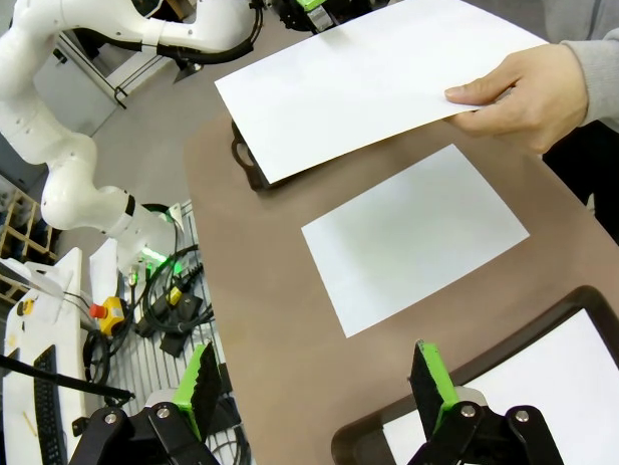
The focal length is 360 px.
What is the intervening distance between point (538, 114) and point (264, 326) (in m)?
0.467

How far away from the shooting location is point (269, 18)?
10.538ft

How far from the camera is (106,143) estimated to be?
341.3 centimetres

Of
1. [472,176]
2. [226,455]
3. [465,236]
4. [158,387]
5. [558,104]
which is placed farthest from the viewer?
[158,387]

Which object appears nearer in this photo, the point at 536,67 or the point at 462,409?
the point at 462,409

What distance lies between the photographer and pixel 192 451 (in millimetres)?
76

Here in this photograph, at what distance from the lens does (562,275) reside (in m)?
0.396

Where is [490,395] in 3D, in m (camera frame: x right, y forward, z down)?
(0.215, 0.363, 0.192)

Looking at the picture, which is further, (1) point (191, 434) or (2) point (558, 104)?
(2) point (558, 104)

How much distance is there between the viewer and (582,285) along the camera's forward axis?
13.91 inches

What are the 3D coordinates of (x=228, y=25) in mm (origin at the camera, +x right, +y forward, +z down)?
(-121, 470, -308)

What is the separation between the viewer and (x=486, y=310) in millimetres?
422

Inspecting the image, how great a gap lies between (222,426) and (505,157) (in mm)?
706

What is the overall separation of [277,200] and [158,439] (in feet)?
1.954

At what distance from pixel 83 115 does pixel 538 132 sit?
467.6cm

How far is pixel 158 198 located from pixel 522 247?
2.373 metres

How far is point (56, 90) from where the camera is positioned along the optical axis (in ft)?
10.684

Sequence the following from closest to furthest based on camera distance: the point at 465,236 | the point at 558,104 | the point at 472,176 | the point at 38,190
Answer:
the point at 558,104 → the point at 465,236 → the point at 472,176 → the point at 38,190

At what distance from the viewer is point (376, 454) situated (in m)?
0.382

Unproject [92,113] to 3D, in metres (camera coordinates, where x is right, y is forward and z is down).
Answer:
(-2.635, 3.704, -1.461)

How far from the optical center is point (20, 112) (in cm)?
52.0

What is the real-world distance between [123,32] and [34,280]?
823mm

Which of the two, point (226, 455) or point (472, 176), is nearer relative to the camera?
point (472, 176)
